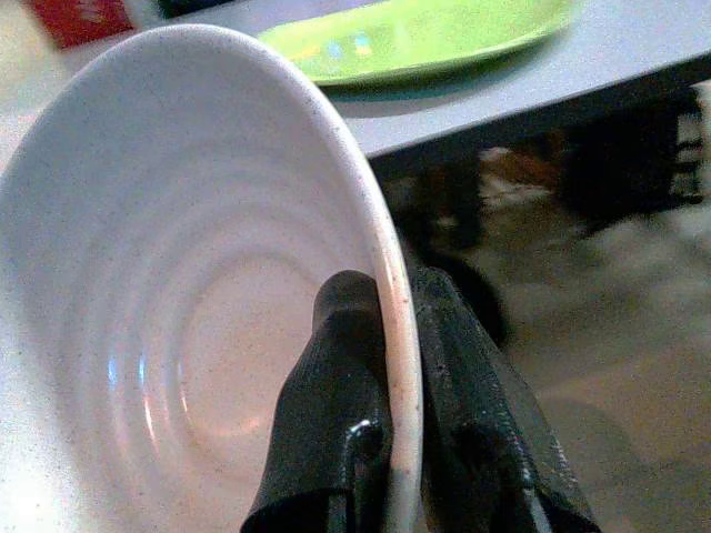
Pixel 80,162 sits 5.1in from the camera.
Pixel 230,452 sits 5.2in from the camera.
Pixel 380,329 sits 2.7in from the camera.
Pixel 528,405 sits 2.4in from the camera.
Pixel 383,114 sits 9.0in from the camera.
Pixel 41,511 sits 5.0in from the camera.
